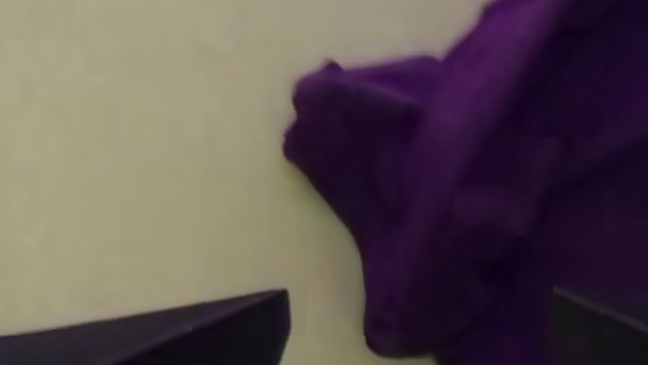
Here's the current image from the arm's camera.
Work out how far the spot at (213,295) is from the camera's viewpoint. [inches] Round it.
12 inches
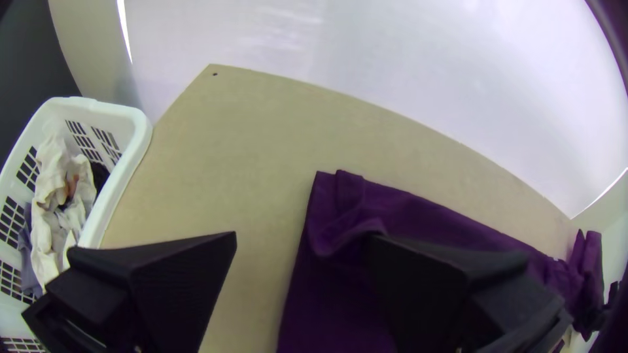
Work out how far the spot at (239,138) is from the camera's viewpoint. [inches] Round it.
9 inches
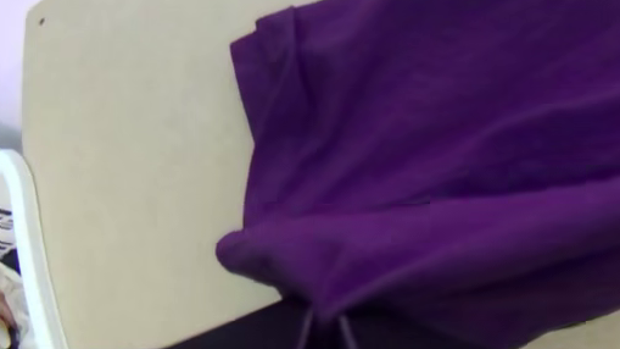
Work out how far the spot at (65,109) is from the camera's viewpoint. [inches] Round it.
10 inches
